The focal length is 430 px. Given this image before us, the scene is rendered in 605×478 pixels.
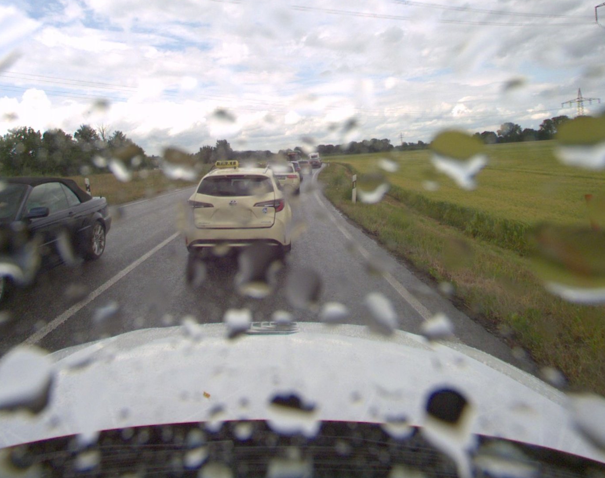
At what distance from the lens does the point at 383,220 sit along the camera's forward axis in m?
10.7

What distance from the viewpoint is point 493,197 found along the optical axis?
19420 millimetres

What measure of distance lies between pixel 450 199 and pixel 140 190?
1650 centimetres

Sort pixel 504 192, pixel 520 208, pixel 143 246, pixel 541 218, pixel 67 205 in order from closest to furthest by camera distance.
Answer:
pixel 67 205, pixel 143 246, pixel 541 218, pixel 520 208, pixel 504 192

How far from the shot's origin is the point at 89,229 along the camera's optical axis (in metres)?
6.32

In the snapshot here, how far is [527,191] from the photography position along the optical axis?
68.5ft

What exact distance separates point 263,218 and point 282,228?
1.06 ft

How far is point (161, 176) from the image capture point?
1463 inches

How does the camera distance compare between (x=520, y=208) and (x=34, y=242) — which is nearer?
(x=34, y=242)

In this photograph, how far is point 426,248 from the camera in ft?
23.7

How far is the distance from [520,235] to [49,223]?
35.2ft

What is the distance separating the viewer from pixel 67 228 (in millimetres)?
5674

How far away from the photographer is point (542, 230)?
10.6 meters

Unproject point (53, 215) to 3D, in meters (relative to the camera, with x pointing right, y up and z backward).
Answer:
(-3.36, 0.29, -5.44)

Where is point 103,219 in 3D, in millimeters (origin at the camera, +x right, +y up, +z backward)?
(-3377, 318, -6909)

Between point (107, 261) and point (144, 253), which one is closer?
point (107, 261)

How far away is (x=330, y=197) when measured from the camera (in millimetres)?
17020

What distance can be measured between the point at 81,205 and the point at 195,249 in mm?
1892

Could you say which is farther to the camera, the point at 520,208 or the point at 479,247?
the point at 520,208

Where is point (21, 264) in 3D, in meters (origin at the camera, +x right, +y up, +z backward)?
(-3.21, -0.29, -4.66)

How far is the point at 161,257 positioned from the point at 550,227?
8.81m

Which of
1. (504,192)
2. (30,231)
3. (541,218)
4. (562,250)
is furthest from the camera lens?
(504,192)

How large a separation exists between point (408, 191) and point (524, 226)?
36.6 feet
